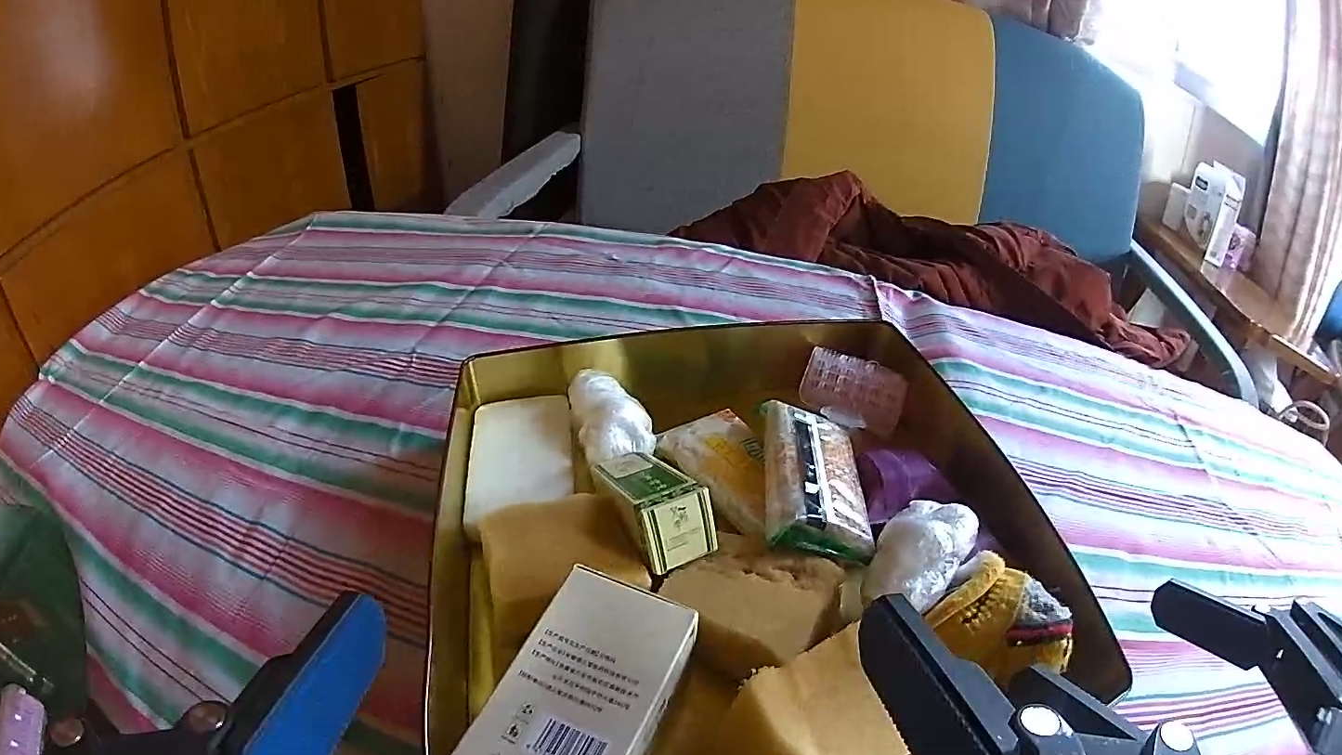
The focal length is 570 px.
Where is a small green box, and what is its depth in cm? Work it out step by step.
Position in the image: (657, 512)
Opposite edges: (628, 525), (696, 482)
Apparent size = √((696 - 628)² + (525 - 482)²) = 80 px
True size ≈ 3.4 cm
Depth = focal length × true size / apparent size = 570 × 3.4 / 80 = 24.2 cm
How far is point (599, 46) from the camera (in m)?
0.897
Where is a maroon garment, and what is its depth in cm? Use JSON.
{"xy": [950, 252], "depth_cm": 56.8}
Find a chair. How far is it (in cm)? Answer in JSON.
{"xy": [792, 84], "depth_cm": 83.5}
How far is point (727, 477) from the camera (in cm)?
28.8
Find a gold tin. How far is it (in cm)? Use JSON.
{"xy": [450, 521], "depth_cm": 24.7}
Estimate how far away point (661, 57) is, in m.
0.878
